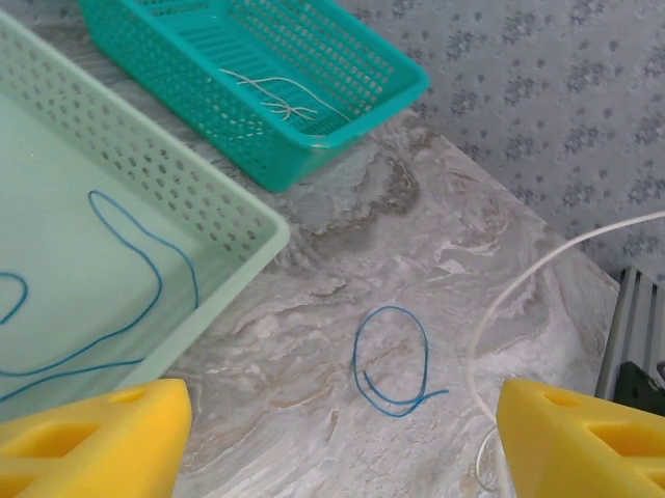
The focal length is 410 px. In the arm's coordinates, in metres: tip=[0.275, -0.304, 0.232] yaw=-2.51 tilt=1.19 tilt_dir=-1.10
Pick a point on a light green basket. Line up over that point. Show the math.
Light green basket: pixel (73, 139)
Where the gripper would land: below the image
Offset right in the image: about -0.178 m
Offset up in the image: about 0.265 m
Image right, in the arm's axes = (cos(yaw), sin(yaw)) = (cos(-2.51), sin(-2.51)) = (-0.807, -0.590)
Image up, in the arm's axes = (-sin(yaw), cos(yaw)) = (0.590, -0.807)
Move = offset right * image right + offset up * image up = -0.178 * (-0.807, -0.590) + 0.265 * (0.590, -0.807) = (0.300, -0.109) m
Goal = tip + move = (0.275, -0.304) + (0.300, -0.109) = (0.575, -0.413) m
Distance to move = sqrt(0.300^2 + (-0.109)^2) = 0.319 m
Already lined up (within 0.02 m)? 0.319 >= 0.02, so no
